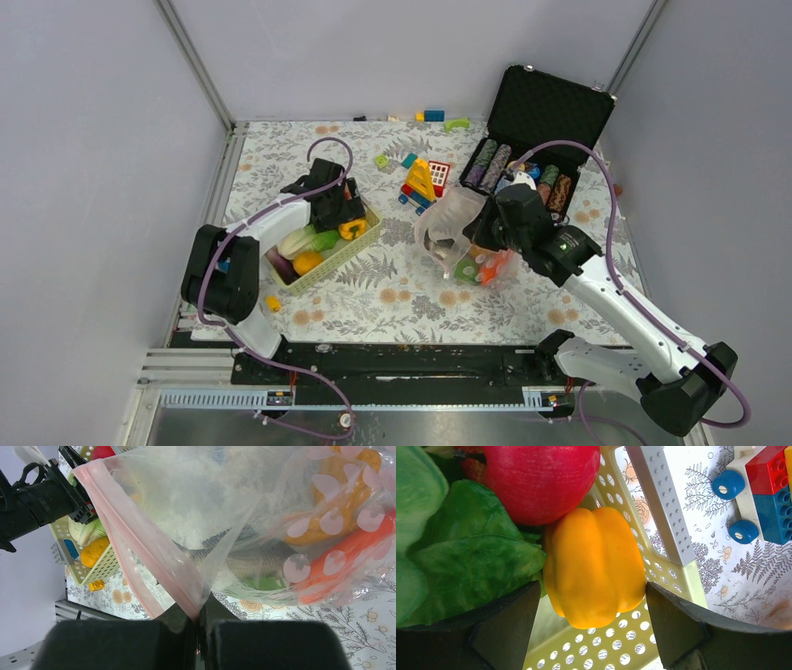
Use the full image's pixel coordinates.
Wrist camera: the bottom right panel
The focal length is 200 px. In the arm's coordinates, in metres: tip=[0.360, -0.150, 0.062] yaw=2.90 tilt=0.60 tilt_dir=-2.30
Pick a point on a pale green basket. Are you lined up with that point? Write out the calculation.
Pale green basket: at (615, 642)
Going straight down, the gripper lands at: (591, 585)
Offset right in the picture ≈ 0.022 m
Offset up in the picture ≈ -0.061 m
Picture right, in the arm's axes = (cos(yaw), sin(yaw)) = (cos(2.90), sin(2.90)) = (-0.971, 0.239)
Picture up, in the arm's axes = (-sin(yaw), cos(yaw)) = (-0.239, -0.971)
Move = offset right × picture right + offset up × picture up = 0.022 × (-0.971, 0.239) + (-0.061) × (-0.239, -0.971) = (-0.007, 0.064) m
Target = tip + move = (0.360, -0.150) + (-0.007, 0.064) = (0.353, -0.086) m
Length of the move = √((-0.007)² + 0.064²) = 0.064 m
Lined up (within 0.02 m)? 0.064 ≥ 0.02, so no
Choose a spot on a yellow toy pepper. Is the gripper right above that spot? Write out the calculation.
Yellow toy pepper: at (594, 563)
Going straight down, the gripper lands at: (591, 585)
Offset right in the picture ≈ -0.004 m
Offset up in the picture ≈ 0.025 m
Picture right, in the arm's axes = (cos(yaw), sin(yaw)) = (cos(2.90), sin(2.90)) = (-0.971, 0.239)
Picture up, in the arm's axes = (-sin(yaw), cos(yaw)) = (-0.239, -0.971)
Move = offset right × picture right + offset up × picture up = -0.004 × (-0.971, 0.239) + 0.025 × (-0.239, -0.971) = (-0.002, -0.025) m
Target = tip + move = (0.360, -0.150) + (-0.002, -0.025) = (0.358, -0.175) m
Length of the move = √((-0.002)² + (-0.025)²) = 0.025 m
Lined up (within 0.02 m)? 0.025 ≥ 0.02, so no
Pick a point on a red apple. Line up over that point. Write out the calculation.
Red apple: at (541, 479)
Going straight down, the gripper lands at: (591, 585)
Offset right in the picture ≈ -0.032 m
Offset up in the picture ≈ 0.072 m
Picture right, in the arm's axes = (cos(yaw), sin(yaw)) = (cos(2.90), sin(2.90)) = (-0.971, 0.239)
Picture up, in the arm's axes = (-sin(yaw), cos(yaw)) = (-0.239, -0.971)
Move = offset right × picture right + offset up × picture up = -0.032 × (-0.971, 0.239) + 0.072 × (-0.239, -0.971) = (0.014, -0.078) m
Target = tip + move = (0.360, -0.150) + (0.014, -0.078) = (0.374, -0.228) m
Length of the move = √(0.014² + (-0.078)²) = 0.079 m
Lined up to begin with (within 0.02 m)? 0.079 ≥ 0.02, so no
